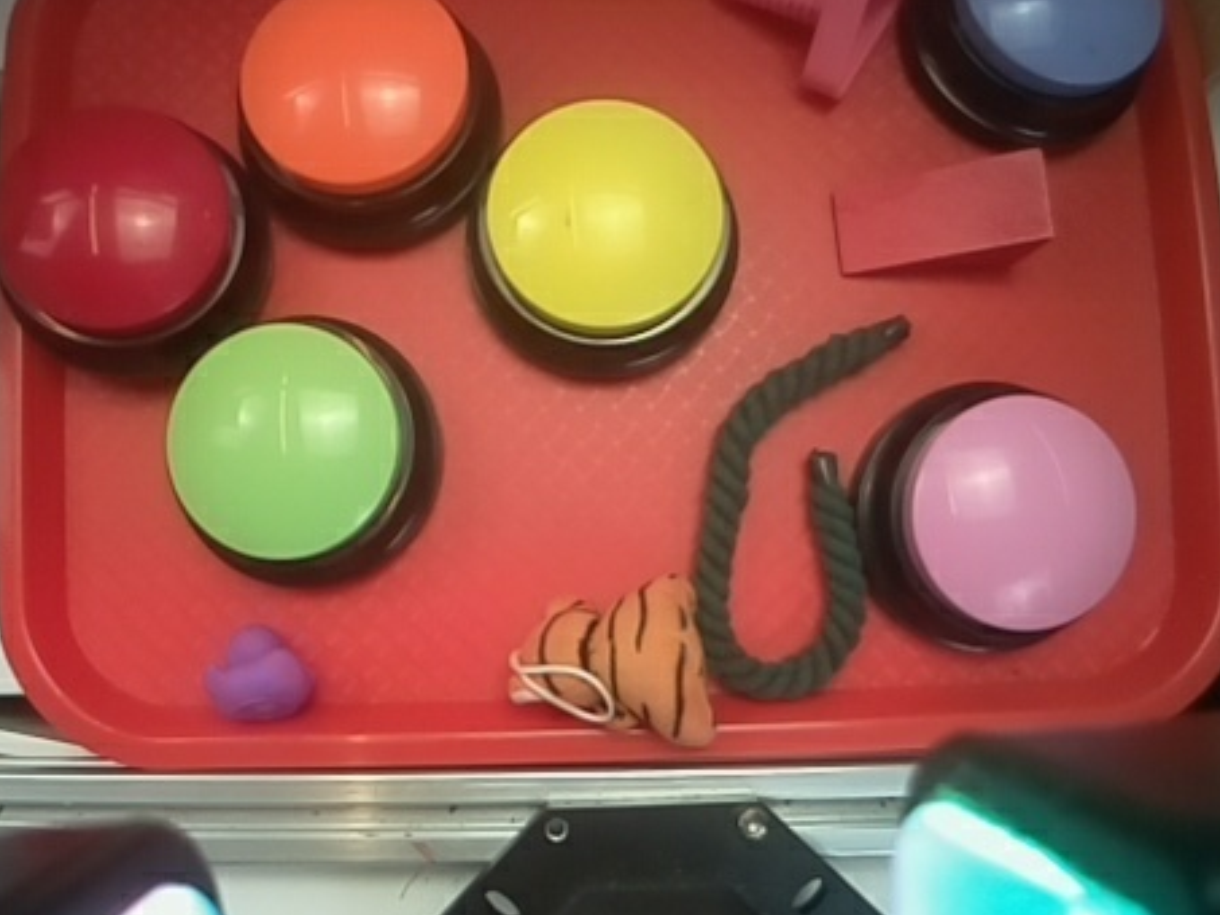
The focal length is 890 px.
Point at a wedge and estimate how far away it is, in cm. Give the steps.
Position in the image: (943, 216)
Edge pixels: (836, 232), (1048, 193)
Span in pixels = sqrt((1048 - 836)**2 + (232 - 193)**2) = 216 px
Actual span ~ 6.7 cm
Distance = focal length * actual span / span in pixels = 890 * 6.7 / 216 = 27.6 cm
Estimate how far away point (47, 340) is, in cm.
28.5
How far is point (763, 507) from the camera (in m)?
0.293
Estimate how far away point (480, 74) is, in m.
0.279
